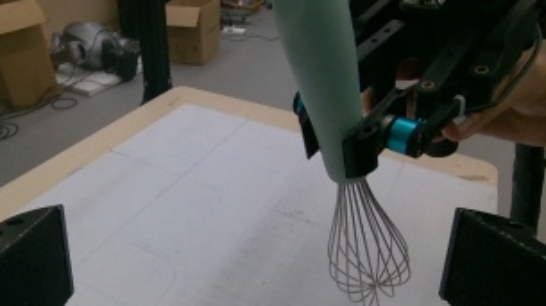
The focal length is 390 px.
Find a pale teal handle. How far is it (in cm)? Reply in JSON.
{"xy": [312, 15], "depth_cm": 13.0}
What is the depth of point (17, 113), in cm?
205.5
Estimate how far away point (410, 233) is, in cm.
44.4
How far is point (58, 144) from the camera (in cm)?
181.5
